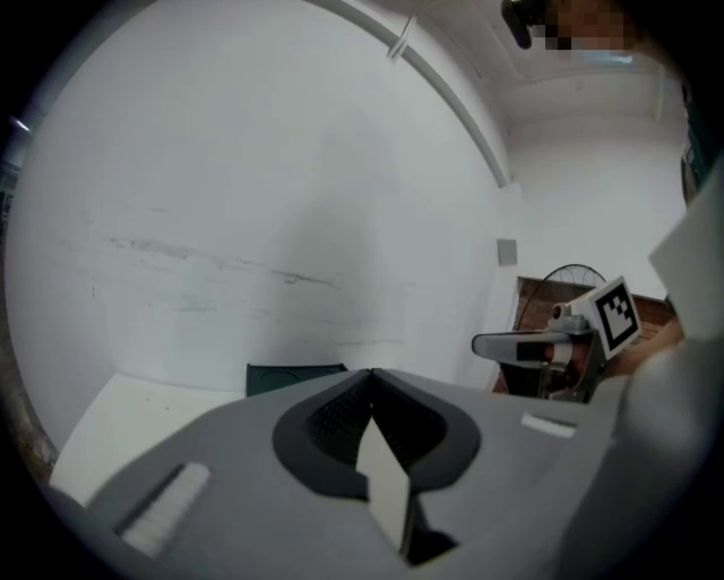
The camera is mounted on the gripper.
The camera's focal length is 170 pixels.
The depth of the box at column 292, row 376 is 33 centimetres.
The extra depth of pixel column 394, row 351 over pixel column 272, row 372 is 23 centimetres.
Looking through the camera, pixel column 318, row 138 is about 30 centimetres away.
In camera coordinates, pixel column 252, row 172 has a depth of 25 centimetres.
